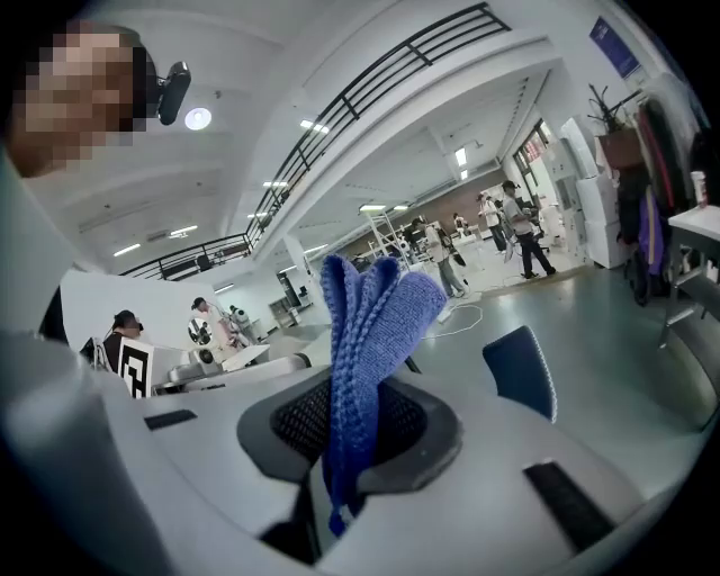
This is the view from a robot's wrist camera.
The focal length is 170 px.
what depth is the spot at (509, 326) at Around 1.25 m.
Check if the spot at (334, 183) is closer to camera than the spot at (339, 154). No.
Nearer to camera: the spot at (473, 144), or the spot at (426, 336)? The spot at (426, 336).
